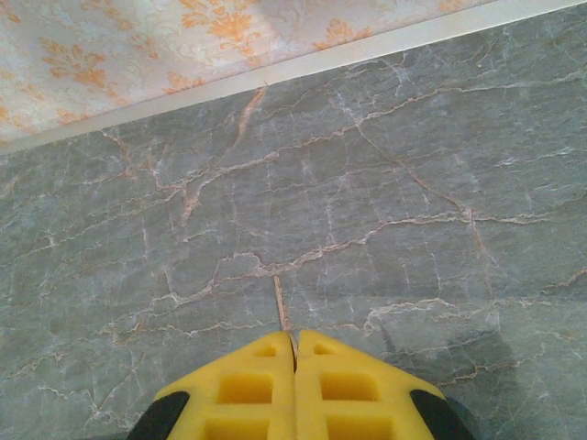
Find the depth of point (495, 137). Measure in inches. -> 6.8
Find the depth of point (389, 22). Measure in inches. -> 9.2
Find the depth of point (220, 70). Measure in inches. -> 11.2
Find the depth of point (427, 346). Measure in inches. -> 6.0
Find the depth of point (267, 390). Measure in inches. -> 2.9
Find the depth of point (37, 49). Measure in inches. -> 11.0
